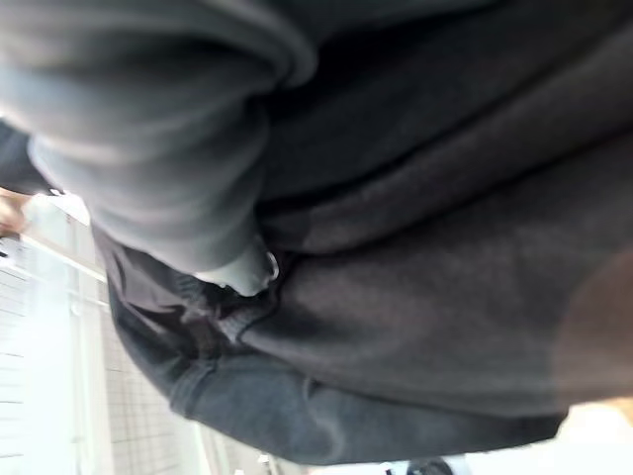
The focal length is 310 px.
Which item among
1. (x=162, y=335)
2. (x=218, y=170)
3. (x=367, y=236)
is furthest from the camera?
(x=162, y=335)

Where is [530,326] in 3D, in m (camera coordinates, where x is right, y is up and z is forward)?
(0.065, -0.021, 0.088)

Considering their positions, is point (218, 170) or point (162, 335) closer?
point (218, 170)

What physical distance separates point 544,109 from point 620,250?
4.1cm

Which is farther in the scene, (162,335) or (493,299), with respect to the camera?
(162,335)

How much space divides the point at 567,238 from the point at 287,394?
0.327 feet

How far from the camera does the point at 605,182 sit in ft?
0.244

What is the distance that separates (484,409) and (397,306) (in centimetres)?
4.7

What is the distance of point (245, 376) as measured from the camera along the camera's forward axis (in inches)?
4.82

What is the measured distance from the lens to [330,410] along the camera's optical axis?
0.361 ft

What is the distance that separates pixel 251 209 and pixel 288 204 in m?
0.012

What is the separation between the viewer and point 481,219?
0.273ft

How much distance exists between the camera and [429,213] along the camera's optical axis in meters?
0.086

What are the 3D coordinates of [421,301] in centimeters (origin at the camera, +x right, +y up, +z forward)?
(3.5, -1.4, 9.0)

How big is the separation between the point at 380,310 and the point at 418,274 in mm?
16

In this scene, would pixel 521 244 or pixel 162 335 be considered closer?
pixel 521 244

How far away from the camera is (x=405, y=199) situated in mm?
83

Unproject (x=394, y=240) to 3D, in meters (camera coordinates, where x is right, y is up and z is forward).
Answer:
(0.027, 0.003, 0.091)

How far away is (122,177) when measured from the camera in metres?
0.064

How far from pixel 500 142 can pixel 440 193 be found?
0.017m

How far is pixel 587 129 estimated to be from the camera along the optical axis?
7.2 centimetres

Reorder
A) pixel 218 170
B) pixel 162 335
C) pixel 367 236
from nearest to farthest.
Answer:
pixel 218 170 < pixel 367 236 < pixel 162 335

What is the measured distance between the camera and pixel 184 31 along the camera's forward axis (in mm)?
46
